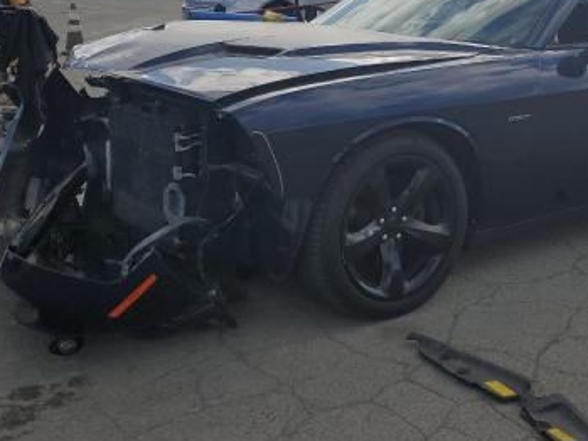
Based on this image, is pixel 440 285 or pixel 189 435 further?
pixel 440 285

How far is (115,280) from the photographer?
316 centimetres

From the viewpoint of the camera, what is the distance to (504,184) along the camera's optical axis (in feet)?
12.7

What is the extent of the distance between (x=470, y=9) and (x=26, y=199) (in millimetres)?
2266

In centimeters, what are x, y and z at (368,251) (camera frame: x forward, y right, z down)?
(358, 31, 13)

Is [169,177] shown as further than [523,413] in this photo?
Yes

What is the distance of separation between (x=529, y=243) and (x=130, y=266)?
7.55ft

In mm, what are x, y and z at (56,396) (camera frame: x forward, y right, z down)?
(3109, -807, 599)

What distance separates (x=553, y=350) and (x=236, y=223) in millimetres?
1333

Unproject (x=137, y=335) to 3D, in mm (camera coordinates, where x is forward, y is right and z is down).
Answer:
(3420, -593, 438)

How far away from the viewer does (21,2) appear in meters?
6.20

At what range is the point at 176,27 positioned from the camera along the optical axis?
426cm

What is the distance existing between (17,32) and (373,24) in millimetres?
1709

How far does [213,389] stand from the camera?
3.12 meters

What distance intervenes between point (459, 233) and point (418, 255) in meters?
0.20

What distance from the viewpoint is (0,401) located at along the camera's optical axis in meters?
3.08

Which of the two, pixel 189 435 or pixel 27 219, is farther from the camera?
pixel 27 219

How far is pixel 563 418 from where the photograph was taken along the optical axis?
285cm

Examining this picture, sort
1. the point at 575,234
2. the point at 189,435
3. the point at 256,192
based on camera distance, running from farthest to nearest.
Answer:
the point at 575,234, the point at 256,192, the point at 189,435

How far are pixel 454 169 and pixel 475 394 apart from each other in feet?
3.42

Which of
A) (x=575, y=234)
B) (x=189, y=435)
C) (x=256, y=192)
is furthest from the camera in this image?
(x=575, y=234)

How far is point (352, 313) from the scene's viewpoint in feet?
11.8

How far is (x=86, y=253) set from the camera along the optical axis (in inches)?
145
